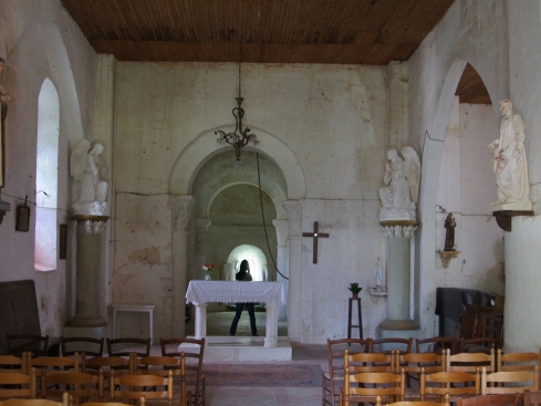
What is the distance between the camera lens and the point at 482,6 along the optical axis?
800cm

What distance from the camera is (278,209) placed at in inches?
653

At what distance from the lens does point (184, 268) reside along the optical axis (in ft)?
38.9

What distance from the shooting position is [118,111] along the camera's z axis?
11707mm

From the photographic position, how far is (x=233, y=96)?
11844 millimetres

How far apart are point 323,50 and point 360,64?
1.03m

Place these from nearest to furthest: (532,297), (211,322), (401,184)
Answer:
(532,297)
(401,184)
(211,322)

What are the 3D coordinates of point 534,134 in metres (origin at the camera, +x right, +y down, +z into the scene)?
(2.63, -0.68, 6.28)

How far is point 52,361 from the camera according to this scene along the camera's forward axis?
4698 mm

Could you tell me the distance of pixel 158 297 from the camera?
11404mm

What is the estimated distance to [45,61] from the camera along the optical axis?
31.1ft

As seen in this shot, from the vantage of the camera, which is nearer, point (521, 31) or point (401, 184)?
point (521, 31)

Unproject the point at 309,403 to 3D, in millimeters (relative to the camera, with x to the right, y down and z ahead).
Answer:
(433, 2237, 6993)

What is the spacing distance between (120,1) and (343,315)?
21.3 ft

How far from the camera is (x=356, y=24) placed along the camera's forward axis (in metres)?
10.1

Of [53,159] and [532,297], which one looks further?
[53,159]

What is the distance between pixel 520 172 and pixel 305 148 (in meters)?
5.87

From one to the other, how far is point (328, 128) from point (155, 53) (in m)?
3.40

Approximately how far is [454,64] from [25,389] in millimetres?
7409

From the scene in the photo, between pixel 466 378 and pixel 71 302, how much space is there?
24.7ft

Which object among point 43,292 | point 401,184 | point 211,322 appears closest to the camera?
point 43,292

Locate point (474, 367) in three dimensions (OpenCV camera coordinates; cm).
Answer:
(153, 124, 470)

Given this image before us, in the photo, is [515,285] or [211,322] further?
[211,322]
